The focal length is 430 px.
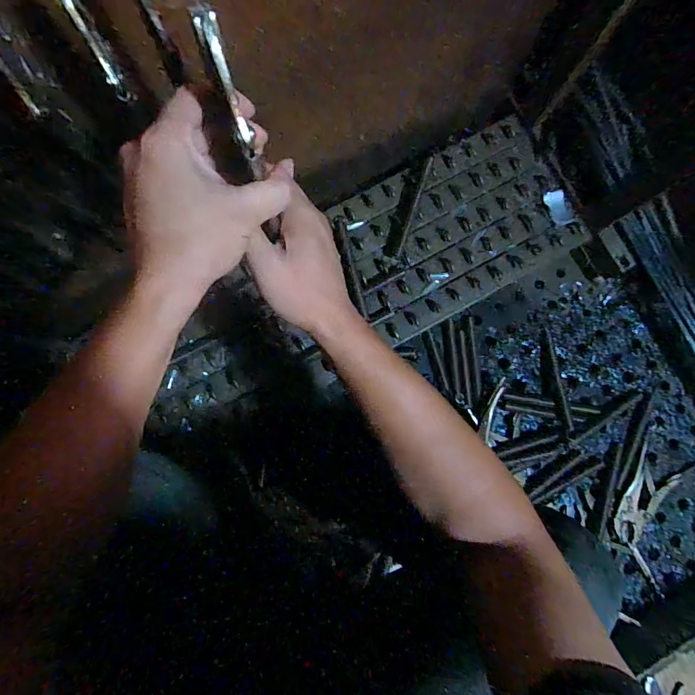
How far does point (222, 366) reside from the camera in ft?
2.526

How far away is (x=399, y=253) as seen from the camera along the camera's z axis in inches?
31.23

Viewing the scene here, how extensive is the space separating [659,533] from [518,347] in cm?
43.5

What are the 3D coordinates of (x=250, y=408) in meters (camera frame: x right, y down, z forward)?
(-0.173, 0.108, 0.769)

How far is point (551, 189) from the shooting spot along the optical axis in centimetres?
82.8

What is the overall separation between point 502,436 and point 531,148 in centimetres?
55.5

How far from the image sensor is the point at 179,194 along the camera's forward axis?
0.264m

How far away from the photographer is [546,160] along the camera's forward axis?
32.60 inches

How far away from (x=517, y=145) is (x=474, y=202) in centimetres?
13.4

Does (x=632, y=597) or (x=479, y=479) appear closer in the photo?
(x=479, y=479)

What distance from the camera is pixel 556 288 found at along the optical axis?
86.6 centimetres

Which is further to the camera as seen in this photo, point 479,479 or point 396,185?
point 396,185

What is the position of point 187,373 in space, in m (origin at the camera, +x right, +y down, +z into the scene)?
(-0.284, 0.046, 0.765)

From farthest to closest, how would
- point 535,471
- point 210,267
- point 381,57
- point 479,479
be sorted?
point 535,471, point 381,57, point 479,479, point 210,267

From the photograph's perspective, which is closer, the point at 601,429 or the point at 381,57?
the point at 381,57

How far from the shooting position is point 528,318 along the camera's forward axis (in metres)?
0.866

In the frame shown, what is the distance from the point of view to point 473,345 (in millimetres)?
856

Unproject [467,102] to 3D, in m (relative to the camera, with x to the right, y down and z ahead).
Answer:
(0.225, -0.458, 0.807)

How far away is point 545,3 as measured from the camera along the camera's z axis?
2.299ft

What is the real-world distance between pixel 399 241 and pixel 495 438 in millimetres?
415

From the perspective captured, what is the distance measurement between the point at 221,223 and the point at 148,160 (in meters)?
0.053

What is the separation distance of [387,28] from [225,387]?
0.673 m

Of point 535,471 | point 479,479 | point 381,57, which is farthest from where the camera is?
point 535,471
